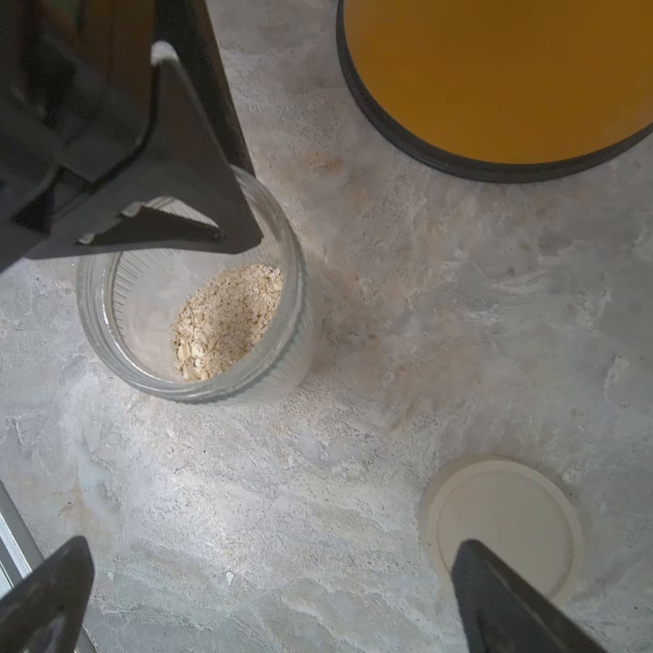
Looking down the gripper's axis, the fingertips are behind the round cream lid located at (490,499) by 9.0 cm.
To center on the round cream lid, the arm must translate right.
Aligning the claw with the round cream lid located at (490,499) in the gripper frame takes 12.3 cm to the right and 8.2 cm down.
